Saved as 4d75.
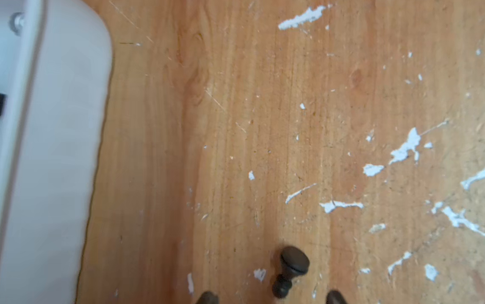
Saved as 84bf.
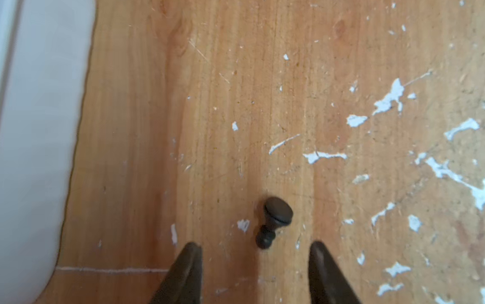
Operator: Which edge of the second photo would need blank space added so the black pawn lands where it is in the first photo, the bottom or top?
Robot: top
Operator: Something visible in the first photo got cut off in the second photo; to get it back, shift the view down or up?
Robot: up
